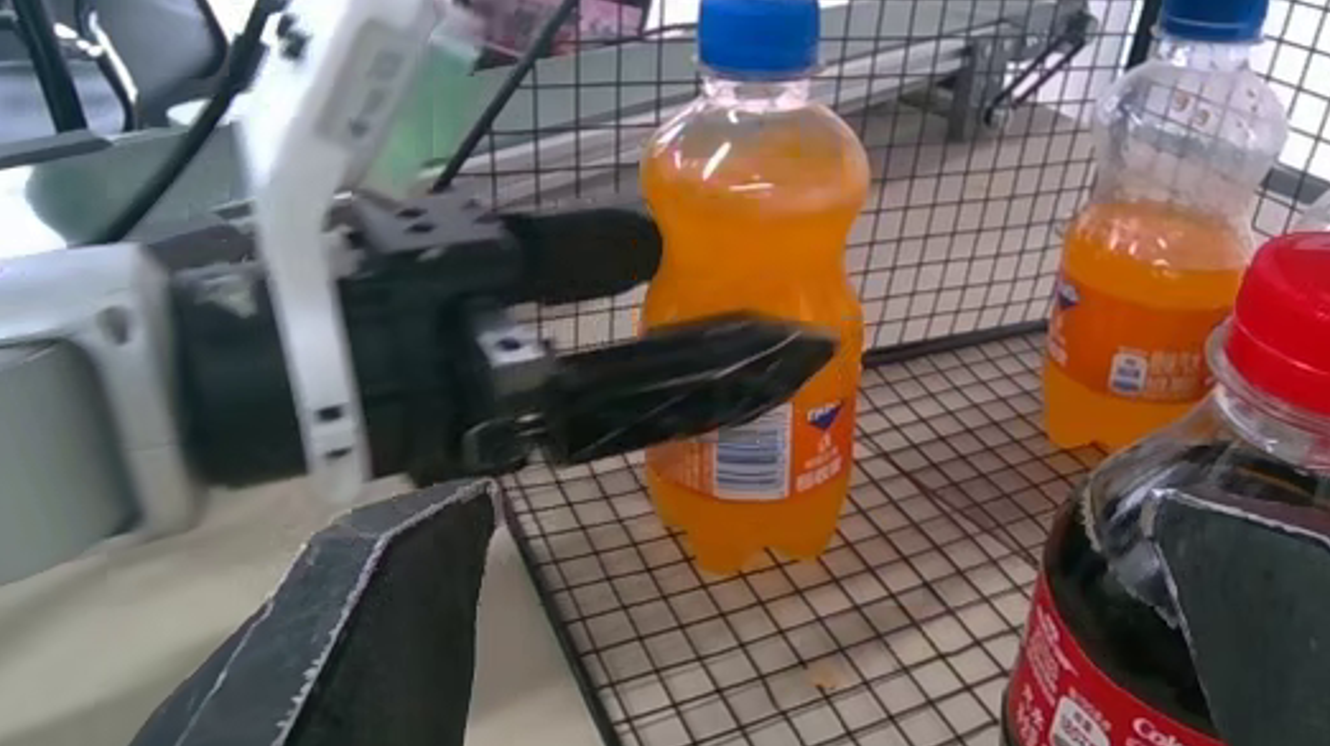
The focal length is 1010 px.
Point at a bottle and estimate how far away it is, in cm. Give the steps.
Location: (1186, 128)
Edge pixels: (1091, 197), (1252, 236)
Size in pixels = √((1252 − 1091)² + (236 − 197)²) = 166 px
True size ≈ 5.1 cm
Distance from the camera = focal length × true size / size in pixels = 1010 × 5.1 / 166 = 31.0 cm
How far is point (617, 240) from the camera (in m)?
0.277
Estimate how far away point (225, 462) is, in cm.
20.9
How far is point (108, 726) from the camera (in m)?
0.264
